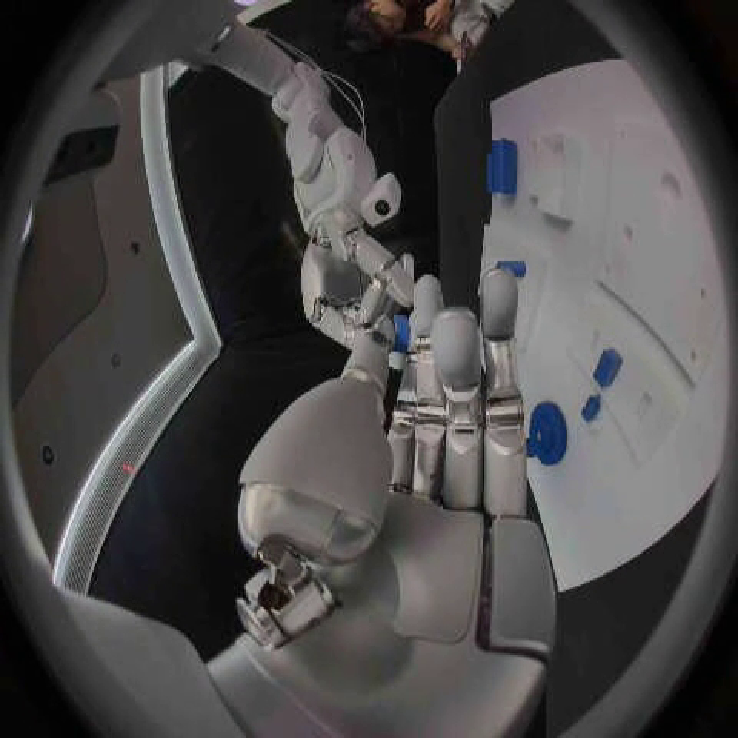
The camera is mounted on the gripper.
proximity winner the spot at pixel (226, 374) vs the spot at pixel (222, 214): spot at pixel (222, 214)
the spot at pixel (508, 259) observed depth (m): 0.25
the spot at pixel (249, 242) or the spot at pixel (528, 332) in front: spot at pixel (528, 332)
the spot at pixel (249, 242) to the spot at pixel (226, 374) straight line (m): 0.88
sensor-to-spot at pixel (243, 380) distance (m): 1.34
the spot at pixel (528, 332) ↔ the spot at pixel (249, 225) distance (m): 1.38
